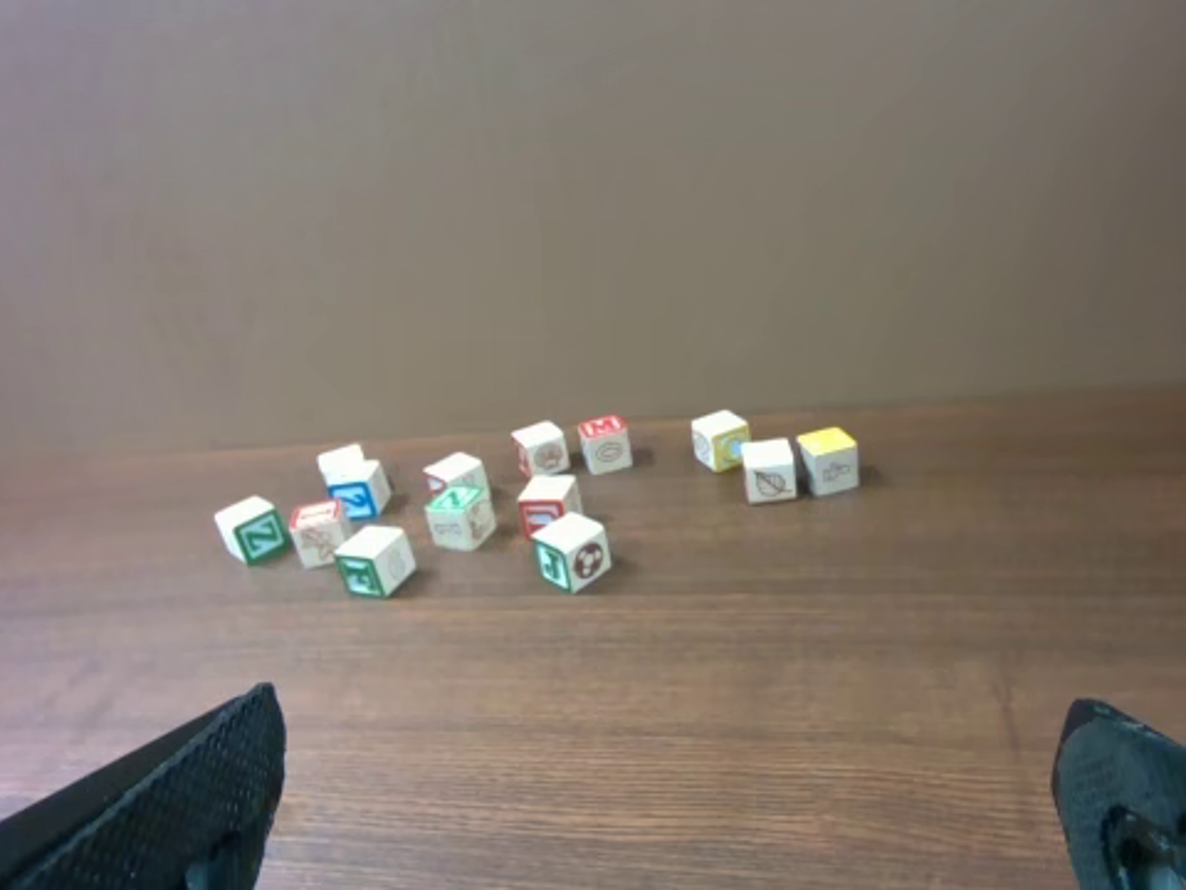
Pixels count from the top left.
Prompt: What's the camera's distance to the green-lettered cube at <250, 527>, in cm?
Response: 52.1 centimeters

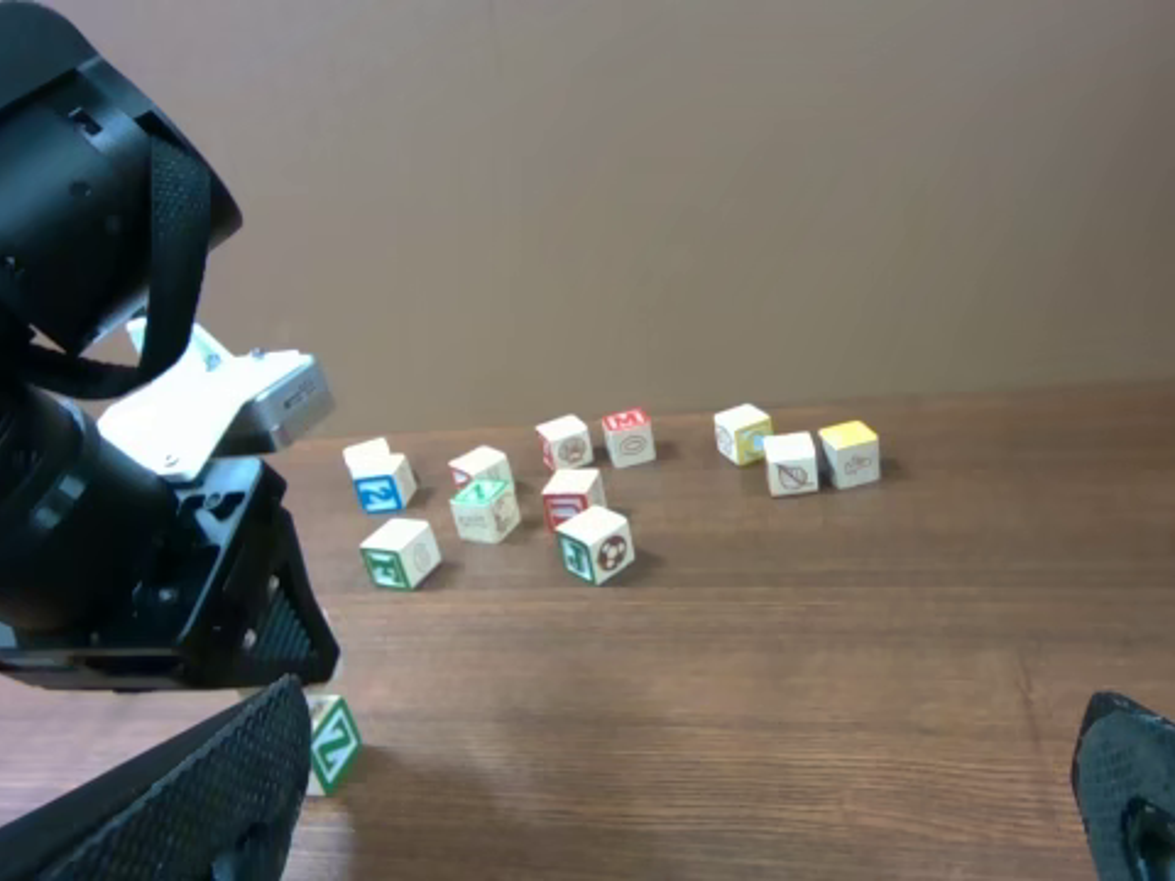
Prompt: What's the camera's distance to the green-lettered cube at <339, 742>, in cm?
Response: 33.9 centimeters

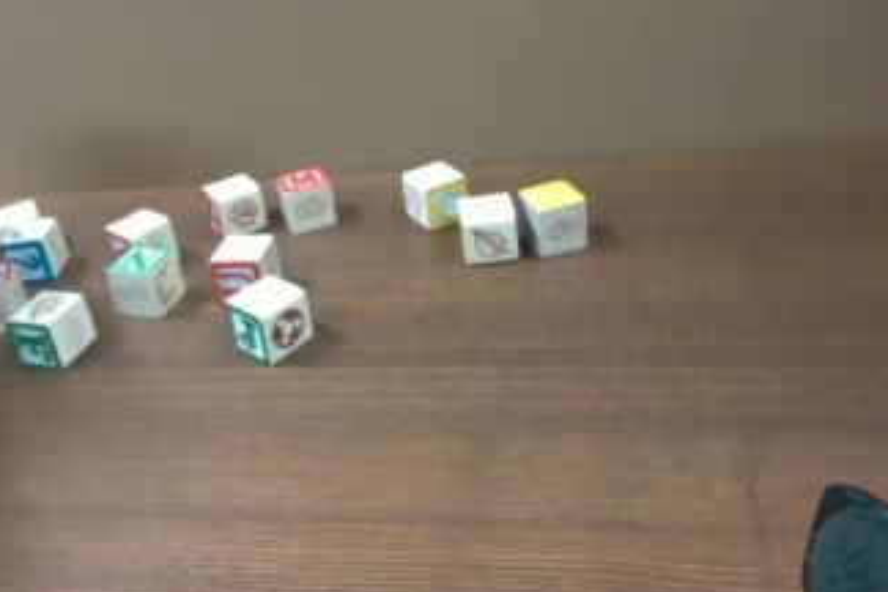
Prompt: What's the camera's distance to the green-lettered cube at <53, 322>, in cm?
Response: 45.8 centimeters

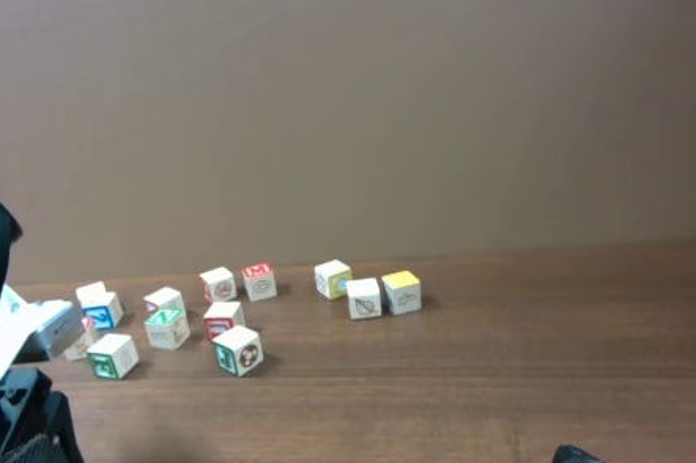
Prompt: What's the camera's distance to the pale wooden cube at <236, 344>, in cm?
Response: 44.2 centimeters

